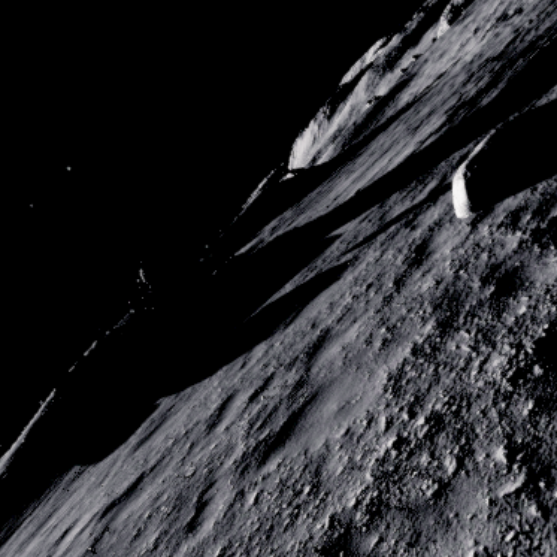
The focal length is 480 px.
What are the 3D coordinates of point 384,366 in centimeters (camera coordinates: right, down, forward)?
(110, 91, 503)

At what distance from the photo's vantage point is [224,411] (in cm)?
790

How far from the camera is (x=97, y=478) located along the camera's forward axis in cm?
1084

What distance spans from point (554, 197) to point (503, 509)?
396 centimetres

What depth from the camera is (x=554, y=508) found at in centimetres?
246

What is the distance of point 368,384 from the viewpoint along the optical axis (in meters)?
4.98

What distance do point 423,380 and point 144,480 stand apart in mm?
5739

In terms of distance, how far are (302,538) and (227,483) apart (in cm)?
203

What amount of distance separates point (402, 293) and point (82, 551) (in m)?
6.20

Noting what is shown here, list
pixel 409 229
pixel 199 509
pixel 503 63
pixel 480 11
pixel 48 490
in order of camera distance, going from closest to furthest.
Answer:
pixel 199 509, pixel 409 229, pixel 48 490, pixel 503 63, pixel 480 11

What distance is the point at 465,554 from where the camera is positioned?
2.61 m

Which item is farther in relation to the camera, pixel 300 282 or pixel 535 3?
pixel 535 3

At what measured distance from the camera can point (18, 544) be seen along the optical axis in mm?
11671

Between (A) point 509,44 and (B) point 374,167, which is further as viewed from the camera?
(A) point 509,44

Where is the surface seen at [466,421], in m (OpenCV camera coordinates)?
(1.33, 1.00, 3.44)

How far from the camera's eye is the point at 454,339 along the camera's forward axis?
4459 millimetres

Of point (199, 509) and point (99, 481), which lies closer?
point (199, 509)

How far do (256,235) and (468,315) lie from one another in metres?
44.0

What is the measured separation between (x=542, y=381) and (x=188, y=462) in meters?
5.41

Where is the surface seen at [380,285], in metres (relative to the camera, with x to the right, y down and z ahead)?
(1.53, 0.10, 7.28)

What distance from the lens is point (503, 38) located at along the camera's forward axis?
29882 mm

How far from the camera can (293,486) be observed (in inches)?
175

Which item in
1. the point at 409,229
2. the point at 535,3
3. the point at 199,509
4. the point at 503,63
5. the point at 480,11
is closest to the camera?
the point at 199,509
